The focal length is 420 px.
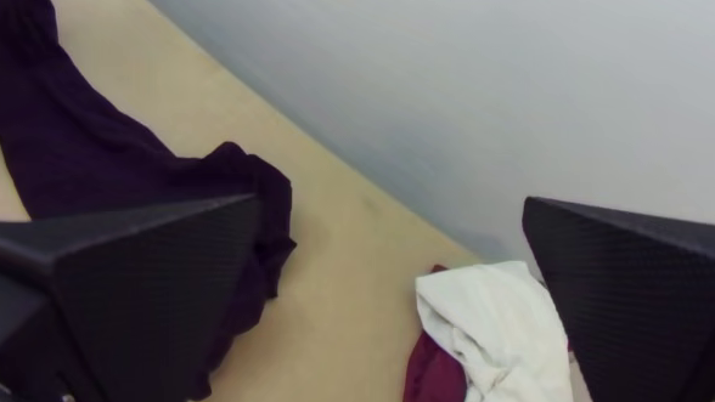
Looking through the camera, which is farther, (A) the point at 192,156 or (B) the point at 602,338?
(A) the point at 192,156

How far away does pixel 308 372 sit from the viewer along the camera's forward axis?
1.217 feet

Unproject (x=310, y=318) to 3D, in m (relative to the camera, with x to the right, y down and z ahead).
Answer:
(-0.048, 0.120, 0.409)

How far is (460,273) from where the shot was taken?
0.469 meters

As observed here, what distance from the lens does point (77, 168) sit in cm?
33.0

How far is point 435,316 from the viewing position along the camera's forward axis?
1.478 feet

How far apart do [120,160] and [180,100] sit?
0.145 meters

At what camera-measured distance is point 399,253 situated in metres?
0.524

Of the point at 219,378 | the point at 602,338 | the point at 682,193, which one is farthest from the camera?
the point at 682,193

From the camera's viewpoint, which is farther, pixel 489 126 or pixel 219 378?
pixel 489 126

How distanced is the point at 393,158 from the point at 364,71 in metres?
0.155

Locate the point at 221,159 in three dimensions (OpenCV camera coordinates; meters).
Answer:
(-0.131, -0.036, 0.390)

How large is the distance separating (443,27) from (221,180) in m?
0.369

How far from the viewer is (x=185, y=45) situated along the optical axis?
55.0 centimetres

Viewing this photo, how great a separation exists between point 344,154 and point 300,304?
0.363m

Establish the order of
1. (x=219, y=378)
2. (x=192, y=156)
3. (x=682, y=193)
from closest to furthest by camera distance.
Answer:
(x=219, y=378) → (x=192, y=156) → (x=682, y=193)

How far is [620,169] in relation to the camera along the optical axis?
560 millimetres

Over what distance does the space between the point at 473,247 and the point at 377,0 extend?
457 mm

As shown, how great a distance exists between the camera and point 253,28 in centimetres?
65.3

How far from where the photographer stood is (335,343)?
404 millimetres

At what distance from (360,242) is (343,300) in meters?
0.089

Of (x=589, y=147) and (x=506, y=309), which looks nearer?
(x=506, y=309)

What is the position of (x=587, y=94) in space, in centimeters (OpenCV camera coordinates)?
(32.9, -14.0, 51.7)
